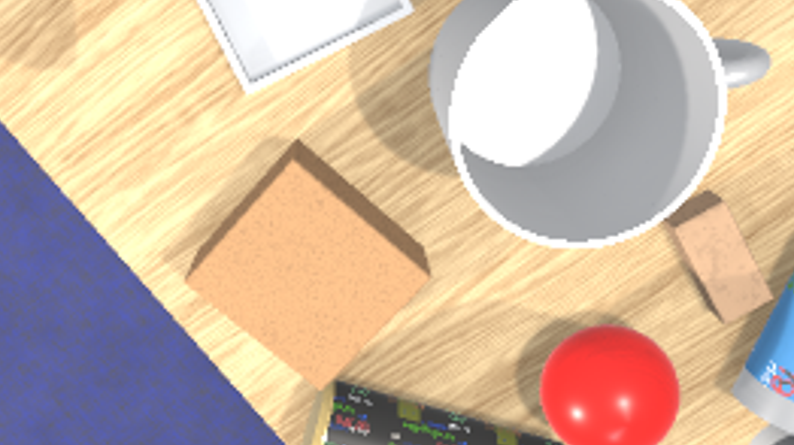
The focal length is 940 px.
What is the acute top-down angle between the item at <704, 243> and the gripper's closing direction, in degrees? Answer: 60 degrees
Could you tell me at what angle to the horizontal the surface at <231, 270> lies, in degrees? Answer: 0 degrees
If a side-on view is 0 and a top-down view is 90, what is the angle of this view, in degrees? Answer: 73 degrees
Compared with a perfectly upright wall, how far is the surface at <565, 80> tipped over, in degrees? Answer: 90 degrees
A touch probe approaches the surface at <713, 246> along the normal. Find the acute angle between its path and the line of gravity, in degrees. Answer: 0 degrees
